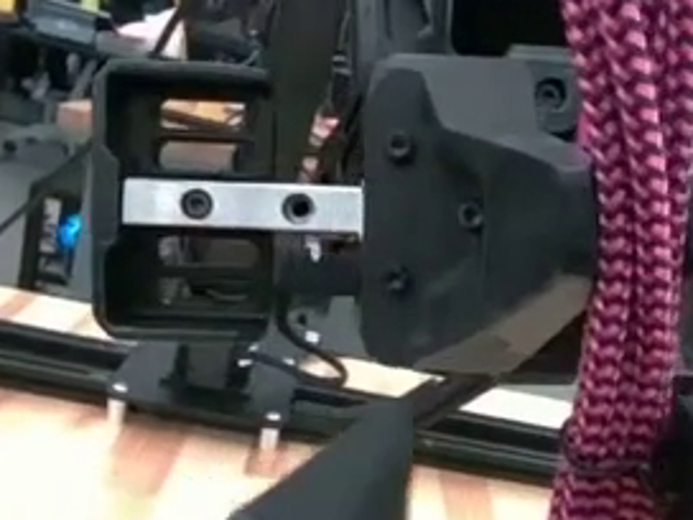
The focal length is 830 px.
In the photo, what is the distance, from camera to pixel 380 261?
14.7 centimetres

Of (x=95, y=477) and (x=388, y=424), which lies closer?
(x=388, y=424)

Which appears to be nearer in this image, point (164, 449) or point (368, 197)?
point (368, 197)

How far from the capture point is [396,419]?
0.099 meters

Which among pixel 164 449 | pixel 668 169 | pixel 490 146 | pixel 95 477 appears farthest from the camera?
pixel 164 449

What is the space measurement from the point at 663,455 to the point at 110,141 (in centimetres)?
11.9

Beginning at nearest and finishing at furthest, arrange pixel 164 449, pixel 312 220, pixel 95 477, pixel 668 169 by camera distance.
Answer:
pixel 668 169, pixel 312 220, pixel 95 477, pixel 164 449

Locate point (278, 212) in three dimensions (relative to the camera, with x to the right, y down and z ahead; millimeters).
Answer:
(-12, -9, 164)

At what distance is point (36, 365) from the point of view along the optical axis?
61.3 cm

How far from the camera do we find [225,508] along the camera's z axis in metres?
0.516

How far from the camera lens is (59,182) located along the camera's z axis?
2510mm

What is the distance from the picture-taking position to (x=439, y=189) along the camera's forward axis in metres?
0.143

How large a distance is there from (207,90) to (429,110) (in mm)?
58

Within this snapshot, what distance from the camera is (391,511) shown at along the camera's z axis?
0.089 m

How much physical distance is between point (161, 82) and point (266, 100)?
0.072ft

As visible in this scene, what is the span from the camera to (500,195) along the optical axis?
0.410 feet

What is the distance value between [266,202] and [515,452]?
52.0 cm

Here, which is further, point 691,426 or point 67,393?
point 67,393

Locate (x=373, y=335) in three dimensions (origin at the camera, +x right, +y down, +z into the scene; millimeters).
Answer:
(5, 14, 149)

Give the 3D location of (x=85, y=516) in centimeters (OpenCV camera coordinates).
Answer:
(-14.5, 14.5, 48.2)

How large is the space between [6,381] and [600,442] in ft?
1.901

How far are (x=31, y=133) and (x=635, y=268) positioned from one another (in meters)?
4.711

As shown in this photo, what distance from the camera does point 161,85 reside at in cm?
17.6
